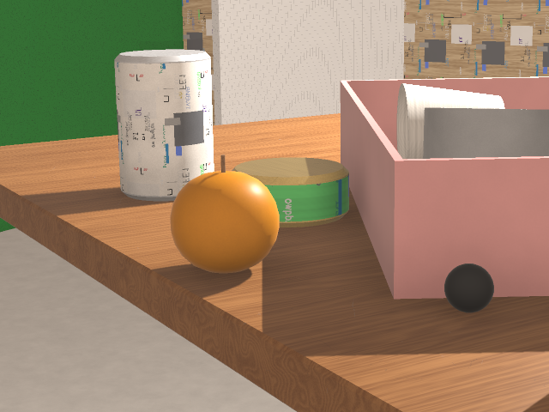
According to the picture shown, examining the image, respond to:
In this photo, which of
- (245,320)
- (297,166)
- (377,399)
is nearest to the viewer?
(377,399)

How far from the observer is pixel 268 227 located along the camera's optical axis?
0.63 metres

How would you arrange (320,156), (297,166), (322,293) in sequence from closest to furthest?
1. (322,293)
2. (297,166)
3. (320,156)

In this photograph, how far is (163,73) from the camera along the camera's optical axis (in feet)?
2.69

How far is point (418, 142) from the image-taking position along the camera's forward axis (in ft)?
2.83

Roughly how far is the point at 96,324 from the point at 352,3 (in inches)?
55.34

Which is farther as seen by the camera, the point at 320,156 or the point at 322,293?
the point at 320,156

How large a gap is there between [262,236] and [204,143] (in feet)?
0.78

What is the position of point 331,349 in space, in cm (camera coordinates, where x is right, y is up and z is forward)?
(2.7, -6.7, 51.6)

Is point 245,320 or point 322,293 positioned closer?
point 245,320

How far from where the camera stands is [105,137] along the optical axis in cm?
116.0

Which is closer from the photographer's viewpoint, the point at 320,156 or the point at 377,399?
the point at 377,399

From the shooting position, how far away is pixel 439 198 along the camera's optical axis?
580 millimetres

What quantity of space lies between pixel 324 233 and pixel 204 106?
0.546 ft

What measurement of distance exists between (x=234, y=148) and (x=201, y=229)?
1.540 feet

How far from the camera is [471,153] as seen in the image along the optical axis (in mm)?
736

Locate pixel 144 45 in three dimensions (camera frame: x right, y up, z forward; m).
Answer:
(-0.625, 0.773, 5.311)

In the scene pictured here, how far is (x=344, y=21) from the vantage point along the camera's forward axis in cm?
383.8

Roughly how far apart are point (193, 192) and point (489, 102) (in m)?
0.34

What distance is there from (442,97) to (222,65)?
2800 mm

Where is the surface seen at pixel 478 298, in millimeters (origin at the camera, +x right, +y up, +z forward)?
(102, -46, 554)

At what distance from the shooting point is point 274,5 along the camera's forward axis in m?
3.69

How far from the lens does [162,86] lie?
32.36 inches
